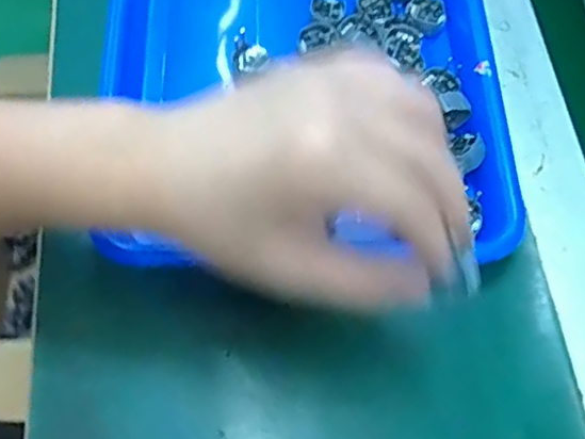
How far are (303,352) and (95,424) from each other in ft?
0.40

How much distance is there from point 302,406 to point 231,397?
0.04 m

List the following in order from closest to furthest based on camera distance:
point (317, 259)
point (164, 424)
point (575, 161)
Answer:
point (317, 259) → point (164, 424) → point (575, 161)

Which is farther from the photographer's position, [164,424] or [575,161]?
[575,161]

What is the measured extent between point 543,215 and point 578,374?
0.10 meters

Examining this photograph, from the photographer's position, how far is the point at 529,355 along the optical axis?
1.209ft

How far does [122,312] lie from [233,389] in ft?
0.26

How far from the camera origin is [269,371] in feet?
1.25

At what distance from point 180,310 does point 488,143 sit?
0.21m

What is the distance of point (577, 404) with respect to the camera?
35.6cm

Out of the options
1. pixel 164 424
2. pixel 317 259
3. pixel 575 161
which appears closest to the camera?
pixel 317 259

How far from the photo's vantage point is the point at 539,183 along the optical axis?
0.41 meters

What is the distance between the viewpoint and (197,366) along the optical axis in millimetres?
378

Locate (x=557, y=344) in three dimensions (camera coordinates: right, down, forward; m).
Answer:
(0.152, 0.072, 0.372)

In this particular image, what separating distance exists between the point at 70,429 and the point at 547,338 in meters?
0.27

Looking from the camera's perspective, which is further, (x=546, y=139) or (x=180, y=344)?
(x=546, y=139)

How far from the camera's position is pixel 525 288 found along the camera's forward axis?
15.18 inches

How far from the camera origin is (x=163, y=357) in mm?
375

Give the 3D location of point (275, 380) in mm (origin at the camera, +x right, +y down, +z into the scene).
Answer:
(-10, 94, 378)

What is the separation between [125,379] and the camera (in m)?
0.37

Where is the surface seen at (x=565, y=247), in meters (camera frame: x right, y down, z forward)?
(0.167, 0.017, 0.398)

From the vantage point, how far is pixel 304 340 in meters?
0.38
